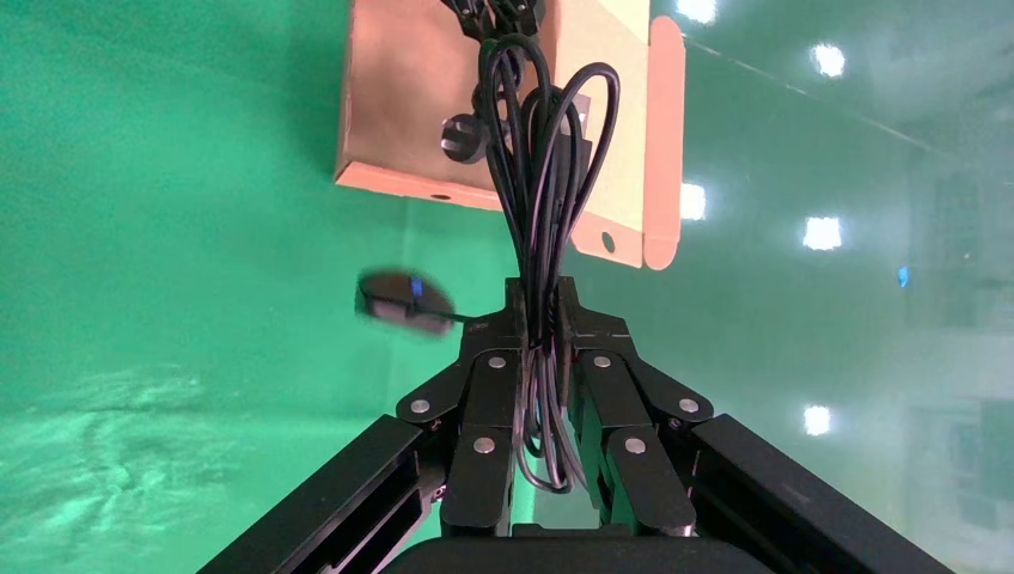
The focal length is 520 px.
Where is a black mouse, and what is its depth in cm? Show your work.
Pixel: (399, 298)
Opposite edges: (359, 285), (453, 312)
Apparent span = √((453 − 359)² + (312 − 285)²) = 98 px
Real span ≈ 8.8 cm
Distance from the camera = focal length × real span / apparent span = 520 × 8.8 / 98 = 46.7 cm
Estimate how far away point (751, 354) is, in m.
0.68
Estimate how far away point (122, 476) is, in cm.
36.5
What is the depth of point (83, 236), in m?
0.35
